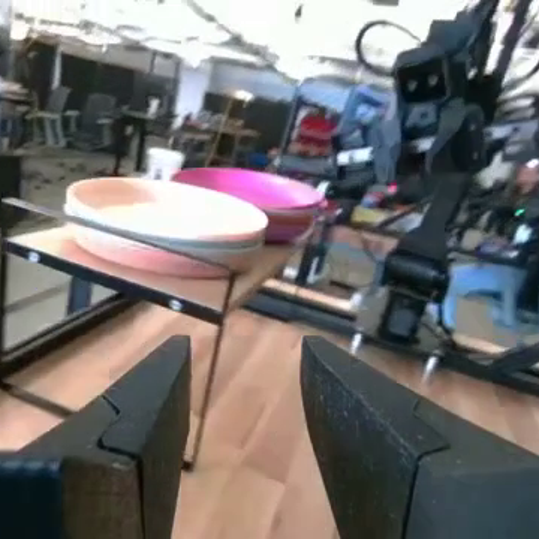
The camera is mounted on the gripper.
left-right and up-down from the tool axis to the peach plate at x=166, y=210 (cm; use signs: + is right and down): [-5.2, 5.0]
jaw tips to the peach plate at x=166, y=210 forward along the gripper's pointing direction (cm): 37.5
